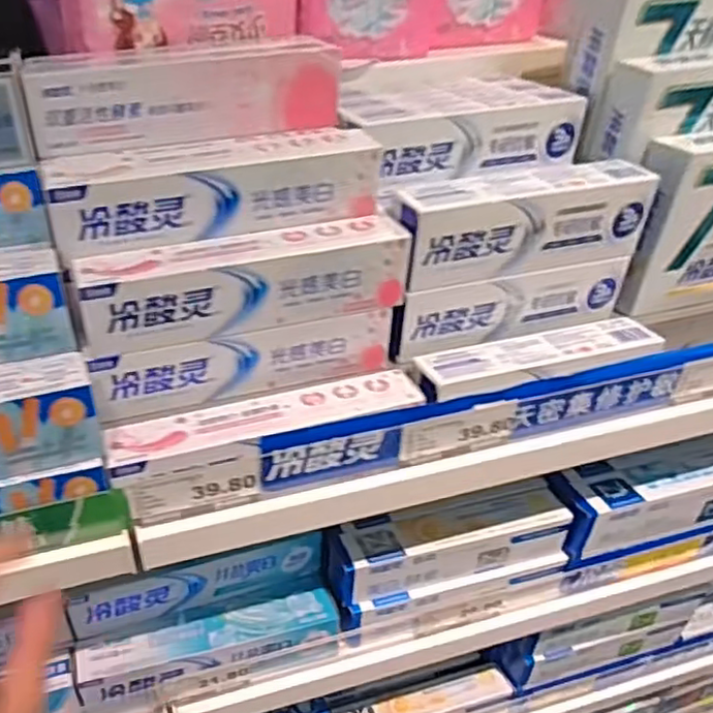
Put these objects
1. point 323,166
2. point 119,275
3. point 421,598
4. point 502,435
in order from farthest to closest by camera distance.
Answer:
point 421,598 → point 502,435 → point 323,166 → point 119,275

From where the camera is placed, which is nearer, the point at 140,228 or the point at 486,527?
the point at 140,228

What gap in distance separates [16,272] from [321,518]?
334mm

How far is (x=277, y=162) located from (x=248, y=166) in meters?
0.02

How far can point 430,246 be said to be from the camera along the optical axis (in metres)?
0.50

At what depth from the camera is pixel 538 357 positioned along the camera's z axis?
537 millimetres

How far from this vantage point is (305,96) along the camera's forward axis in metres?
0.54

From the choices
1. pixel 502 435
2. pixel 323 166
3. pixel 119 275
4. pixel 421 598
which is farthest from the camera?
pixel 421 598

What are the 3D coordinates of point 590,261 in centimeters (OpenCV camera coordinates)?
(16.9, -6.3, 56.8)

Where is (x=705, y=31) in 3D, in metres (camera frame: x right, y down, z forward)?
(0.252, -0.234, 0.615)

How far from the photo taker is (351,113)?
0.56m

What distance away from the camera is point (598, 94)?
1.996ft

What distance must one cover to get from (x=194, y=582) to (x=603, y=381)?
0.37m

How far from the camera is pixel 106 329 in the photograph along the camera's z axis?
0.42m

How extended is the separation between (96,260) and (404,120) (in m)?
0.25

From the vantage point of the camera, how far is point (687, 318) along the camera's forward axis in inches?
25.50

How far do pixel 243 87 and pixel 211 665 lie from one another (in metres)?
0.47

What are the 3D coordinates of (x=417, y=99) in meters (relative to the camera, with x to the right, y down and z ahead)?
(0.040, -0.196, 0.597)

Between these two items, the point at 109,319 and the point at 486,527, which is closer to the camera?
the point at 109,319

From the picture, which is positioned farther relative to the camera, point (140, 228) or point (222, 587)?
point (222, 587)

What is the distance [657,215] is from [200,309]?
360mm

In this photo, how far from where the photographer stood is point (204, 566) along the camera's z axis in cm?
55.8

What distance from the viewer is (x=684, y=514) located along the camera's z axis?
68.8cm
